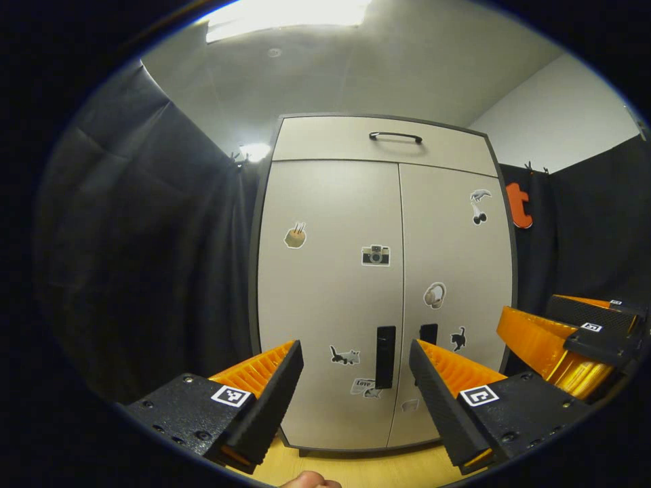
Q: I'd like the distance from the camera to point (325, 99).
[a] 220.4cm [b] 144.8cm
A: b
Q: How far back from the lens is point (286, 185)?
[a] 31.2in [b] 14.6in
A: b
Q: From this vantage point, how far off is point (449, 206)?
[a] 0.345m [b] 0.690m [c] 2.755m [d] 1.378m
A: a
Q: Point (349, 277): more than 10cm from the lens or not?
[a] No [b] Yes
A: b
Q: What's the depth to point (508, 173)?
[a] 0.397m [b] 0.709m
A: b
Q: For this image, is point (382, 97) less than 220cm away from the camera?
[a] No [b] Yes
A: b
